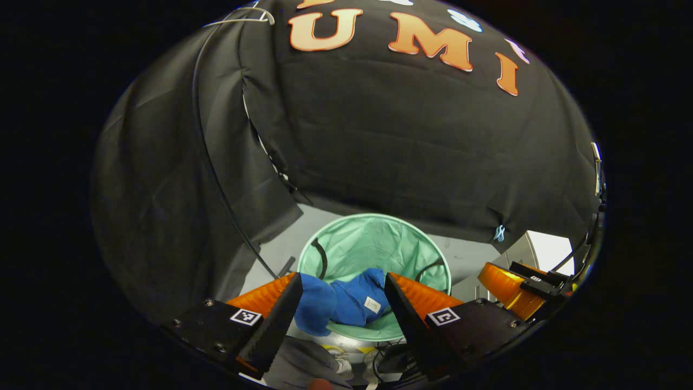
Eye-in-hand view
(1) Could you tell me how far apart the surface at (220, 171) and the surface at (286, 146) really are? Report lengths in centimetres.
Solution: 37.8 cm
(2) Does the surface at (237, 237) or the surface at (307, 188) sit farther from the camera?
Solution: The surface at (307, 188)
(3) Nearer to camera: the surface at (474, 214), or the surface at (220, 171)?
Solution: The surface at (220, 171)
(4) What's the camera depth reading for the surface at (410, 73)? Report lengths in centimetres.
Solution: 45.1 cm
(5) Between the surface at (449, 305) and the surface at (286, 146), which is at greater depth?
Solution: The surface at (286, 146)
